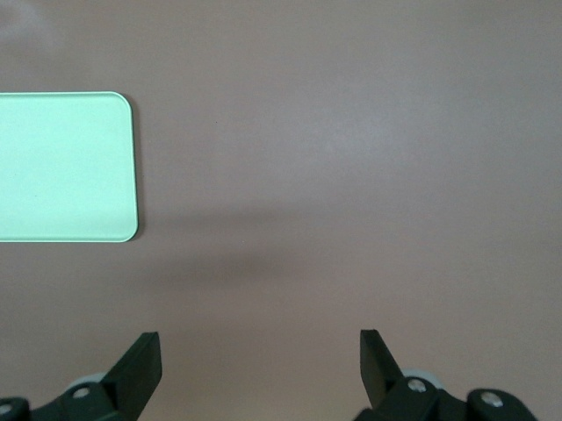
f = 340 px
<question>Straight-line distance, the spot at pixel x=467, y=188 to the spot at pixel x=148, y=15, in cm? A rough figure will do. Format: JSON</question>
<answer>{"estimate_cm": 62}</answer>
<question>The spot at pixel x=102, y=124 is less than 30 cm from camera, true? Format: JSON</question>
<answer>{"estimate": false}</answer>
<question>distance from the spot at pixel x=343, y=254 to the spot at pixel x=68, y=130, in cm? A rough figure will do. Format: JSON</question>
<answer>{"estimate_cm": 54}</answer>
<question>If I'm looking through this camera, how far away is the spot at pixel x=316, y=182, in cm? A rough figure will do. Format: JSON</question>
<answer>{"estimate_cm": 60}</answer>
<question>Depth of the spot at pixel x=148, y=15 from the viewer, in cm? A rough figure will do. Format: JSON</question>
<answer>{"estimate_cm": 57}</answer>
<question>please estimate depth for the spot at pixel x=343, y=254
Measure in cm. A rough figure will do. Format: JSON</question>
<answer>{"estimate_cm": 61}</answer>
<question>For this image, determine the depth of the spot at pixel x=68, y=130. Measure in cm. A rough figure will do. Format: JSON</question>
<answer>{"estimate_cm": 60}</answer>
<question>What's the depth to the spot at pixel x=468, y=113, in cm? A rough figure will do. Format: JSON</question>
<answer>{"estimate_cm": 57}</answer>
